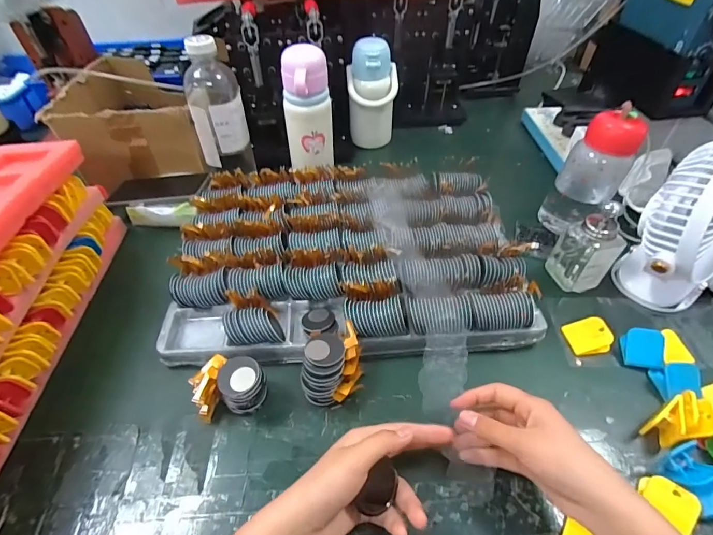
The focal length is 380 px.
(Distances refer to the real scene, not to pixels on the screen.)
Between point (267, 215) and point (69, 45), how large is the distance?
56.1 centimetres

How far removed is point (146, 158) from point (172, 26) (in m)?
0.59

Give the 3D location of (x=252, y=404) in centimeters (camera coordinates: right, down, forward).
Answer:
(-10.9, 14.4, 38.9)

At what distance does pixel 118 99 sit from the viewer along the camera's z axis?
2.415 ft

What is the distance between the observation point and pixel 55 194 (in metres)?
0.46

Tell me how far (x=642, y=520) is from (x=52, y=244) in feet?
1.99

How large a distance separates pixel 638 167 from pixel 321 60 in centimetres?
52.7

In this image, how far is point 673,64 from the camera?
501 millimetres

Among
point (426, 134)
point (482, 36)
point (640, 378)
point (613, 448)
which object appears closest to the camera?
point (613, 448)

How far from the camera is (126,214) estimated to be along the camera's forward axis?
2.006ft

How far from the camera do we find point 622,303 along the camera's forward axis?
502 mm

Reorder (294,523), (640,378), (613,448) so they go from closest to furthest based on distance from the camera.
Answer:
(294,523) → (613,448) → (640,378)

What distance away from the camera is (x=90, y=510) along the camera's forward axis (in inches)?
13.10

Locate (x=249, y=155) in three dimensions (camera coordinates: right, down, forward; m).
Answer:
(-0.184, -0.192, 0.644)

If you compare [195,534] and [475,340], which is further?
[475,340]

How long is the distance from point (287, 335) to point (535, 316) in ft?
0.93

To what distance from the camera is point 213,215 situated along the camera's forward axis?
54.8 centimetres

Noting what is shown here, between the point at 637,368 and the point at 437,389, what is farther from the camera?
the point at 637,368

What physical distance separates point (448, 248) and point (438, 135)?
0.43 metres

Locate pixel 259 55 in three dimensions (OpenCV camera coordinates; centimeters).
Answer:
(-16.0, -34.7, 61.8)

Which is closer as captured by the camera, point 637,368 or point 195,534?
point 195,534

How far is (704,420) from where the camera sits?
0.36 meters

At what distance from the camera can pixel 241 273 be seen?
1.536 feet
